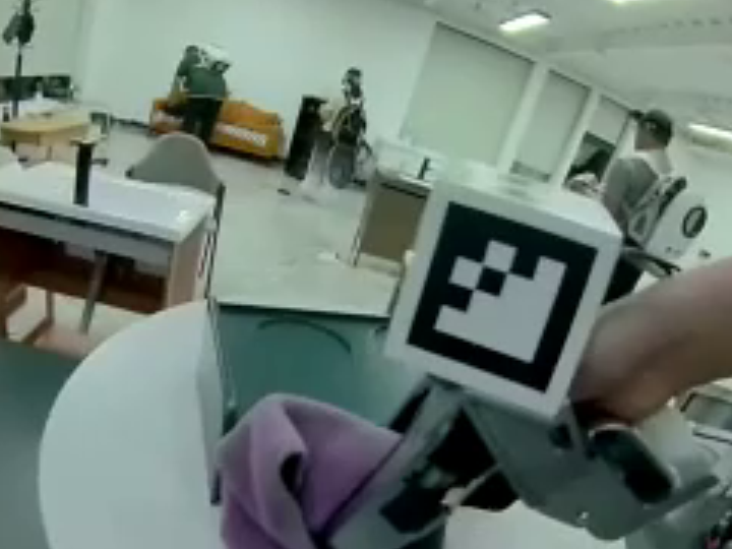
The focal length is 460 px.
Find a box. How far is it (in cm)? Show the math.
Location: (510, 269)
Endpoints: (411, 256), (594, 317)
Span in pixels = √((594 − 411)² + (317 − 256)²) = 193 px
True span ≈ 6.4 cm
Depth = focal length × true span / span in pixels = 460 × 6.4 / 193 = 15.3 cm
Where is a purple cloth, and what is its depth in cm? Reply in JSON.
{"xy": [294, 459], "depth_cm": 21.4}
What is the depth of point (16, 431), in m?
1.01
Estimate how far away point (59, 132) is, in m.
3.39
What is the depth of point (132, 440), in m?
0.32
